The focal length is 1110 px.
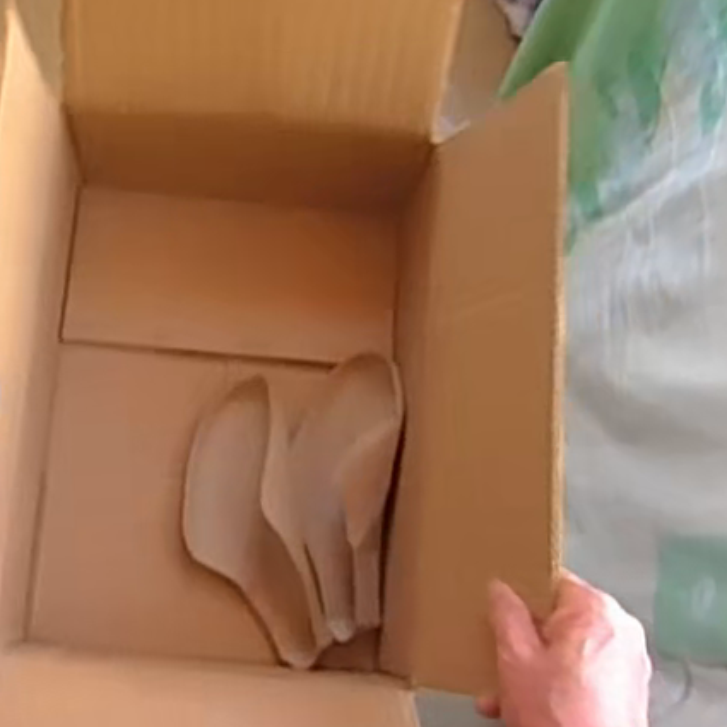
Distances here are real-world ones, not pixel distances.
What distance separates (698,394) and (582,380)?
9.13 inches

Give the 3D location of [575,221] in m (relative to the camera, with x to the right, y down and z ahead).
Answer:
(0.217, -0.147, 1.185)

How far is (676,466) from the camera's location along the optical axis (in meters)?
0.898

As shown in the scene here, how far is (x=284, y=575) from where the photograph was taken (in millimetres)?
742

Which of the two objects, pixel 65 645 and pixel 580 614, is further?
pixel 65 645

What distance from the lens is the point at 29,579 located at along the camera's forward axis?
0.755 meters

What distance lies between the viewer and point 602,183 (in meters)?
1.128

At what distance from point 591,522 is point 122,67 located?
62.7 cm

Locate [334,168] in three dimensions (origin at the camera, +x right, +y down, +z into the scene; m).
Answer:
(-0.022, -0.137, 0.785)

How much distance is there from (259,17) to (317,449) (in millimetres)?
291

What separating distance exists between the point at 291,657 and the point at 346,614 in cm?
4.8

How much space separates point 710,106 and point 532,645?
553 millimetres

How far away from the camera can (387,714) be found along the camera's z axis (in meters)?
0.610

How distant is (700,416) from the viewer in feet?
2.840

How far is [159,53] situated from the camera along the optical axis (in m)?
0.690

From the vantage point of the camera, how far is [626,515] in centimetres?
98.0

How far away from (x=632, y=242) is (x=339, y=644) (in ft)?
1.514

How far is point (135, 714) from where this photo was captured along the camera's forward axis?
569 mm

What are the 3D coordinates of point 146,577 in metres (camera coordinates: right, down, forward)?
(-0.153, 0.150, 0.767)
